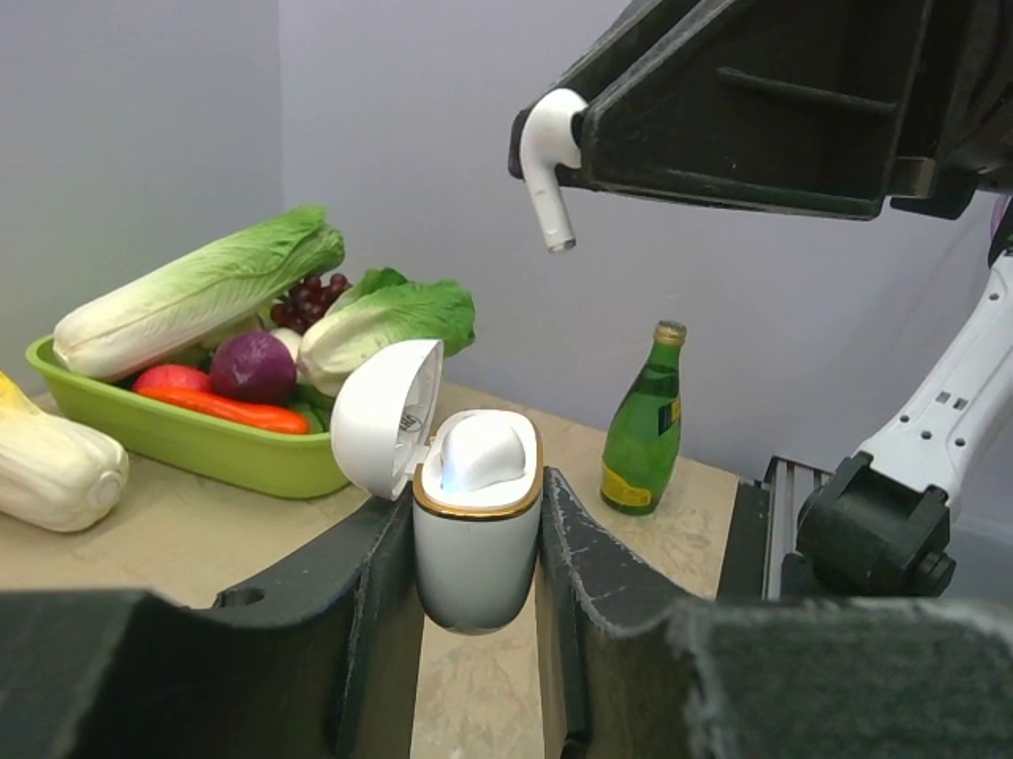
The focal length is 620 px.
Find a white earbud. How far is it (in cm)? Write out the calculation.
Position in the image: (546, 138)
Edge pixels: (544, 237), (556, 90)
Apparent size = sqrt((556 - 544)^2 + (237 - 90)^2) = 147 px
Actual size: about 3.0 cm
Depth = focal length * actual size / apparent size = 620 * 3.0 / 147 = 12.7 cm
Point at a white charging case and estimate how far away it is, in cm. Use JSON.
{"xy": [477, 538], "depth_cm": 10.0}
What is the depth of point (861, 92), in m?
0.14
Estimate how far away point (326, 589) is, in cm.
7.6
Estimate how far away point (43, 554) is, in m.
0.45
